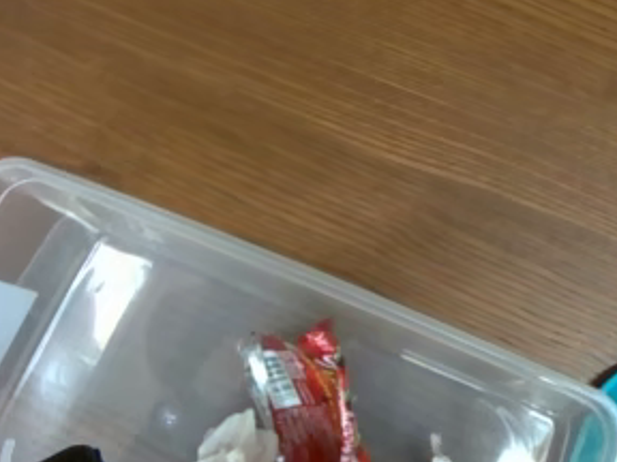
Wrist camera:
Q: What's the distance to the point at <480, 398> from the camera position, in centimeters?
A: 37.9
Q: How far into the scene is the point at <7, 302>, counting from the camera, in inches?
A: 15.7
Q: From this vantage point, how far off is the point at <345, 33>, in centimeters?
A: 46.2
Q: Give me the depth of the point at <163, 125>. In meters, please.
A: 0.467
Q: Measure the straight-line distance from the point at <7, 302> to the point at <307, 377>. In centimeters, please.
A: 16.3
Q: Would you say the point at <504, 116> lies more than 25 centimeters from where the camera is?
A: yep
